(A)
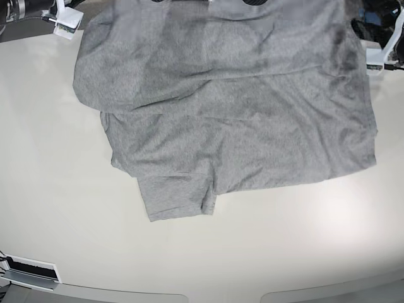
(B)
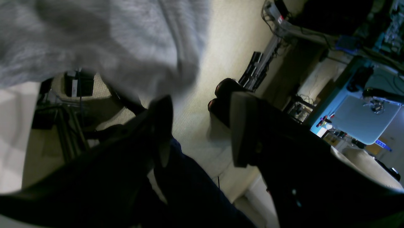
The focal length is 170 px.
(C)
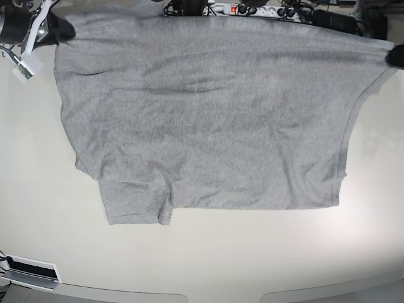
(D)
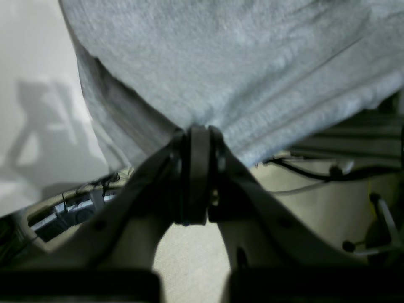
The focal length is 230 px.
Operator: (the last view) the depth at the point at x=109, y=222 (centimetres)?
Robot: 6.4 cm
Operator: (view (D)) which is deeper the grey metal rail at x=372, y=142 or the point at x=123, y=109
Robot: the grey metal rail at x=372, y=142
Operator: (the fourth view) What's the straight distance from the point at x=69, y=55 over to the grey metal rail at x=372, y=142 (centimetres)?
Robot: 43.7 cm
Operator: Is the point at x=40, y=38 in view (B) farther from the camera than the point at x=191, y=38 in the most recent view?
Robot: no
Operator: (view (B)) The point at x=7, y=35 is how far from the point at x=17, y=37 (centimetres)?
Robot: 0.6 cm
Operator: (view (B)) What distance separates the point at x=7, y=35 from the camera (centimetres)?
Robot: 14.0 cm
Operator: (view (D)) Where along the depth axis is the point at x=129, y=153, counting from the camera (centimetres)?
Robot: 28.3 cm
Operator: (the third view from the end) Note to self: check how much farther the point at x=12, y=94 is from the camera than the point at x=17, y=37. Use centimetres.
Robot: 2.5 cm
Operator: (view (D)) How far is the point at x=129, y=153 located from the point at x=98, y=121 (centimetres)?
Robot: 5.2 cm
